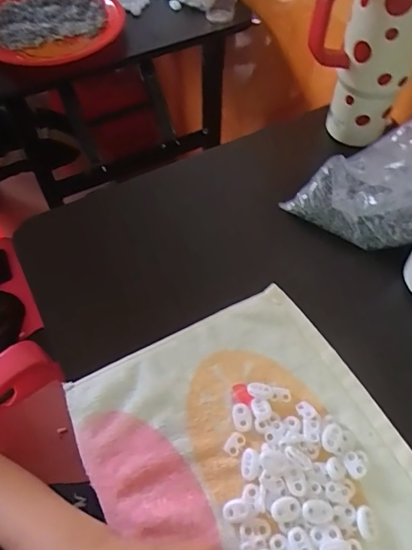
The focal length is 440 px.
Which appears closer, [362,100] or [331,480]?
[331,480]

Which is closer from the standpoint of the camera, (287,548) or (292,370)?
(287,548)

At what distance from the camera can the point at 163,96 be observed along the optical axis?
969 millimetres

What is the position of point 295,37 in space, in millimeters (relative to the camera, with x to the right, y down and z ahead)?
(156, -414, 762)

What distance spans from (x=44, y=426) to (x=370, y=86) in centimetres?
105.0

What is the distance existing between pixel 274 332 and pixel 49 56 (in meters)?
0.576

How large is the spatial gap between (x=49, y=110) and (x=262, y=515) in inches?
38.41

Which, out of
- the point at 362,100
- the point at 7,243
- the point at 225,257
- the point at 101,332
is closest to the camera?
the point at 362,100

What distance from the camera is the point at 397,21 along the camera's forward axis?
431 mm

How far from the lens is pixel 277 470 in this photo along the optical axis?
13.41 inches

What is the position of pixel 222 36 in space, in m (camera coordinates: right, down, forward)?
(0.028, -0.422, 0.772)

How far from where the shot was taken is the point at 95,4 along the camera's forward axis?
74.1cm

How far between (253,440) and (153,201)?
0.349 metres

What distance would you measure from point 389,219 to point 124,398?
31.5cm

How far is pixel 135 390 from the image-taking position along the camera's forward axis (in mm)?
384

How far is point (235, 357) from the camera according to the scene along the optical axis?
15.81 inches

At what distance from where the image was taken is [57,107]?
1.023 metres

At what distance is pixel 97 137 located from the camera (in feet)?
3.610

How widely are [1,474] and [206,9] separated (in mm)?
772

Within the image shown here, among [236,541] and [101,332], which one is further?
[101,332]

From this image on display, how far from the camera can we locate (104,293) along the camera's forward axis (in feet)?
2.404

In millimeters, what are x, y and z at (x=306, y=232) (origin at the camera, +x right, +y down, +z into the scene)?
(119, -50, 526)

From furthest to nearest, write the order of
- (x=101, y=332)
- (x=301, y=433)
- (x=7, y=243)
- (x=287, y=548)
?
(x=7, y=243) → (x=101, y=332) → (x=301, y=433) → (x=287, y=548)
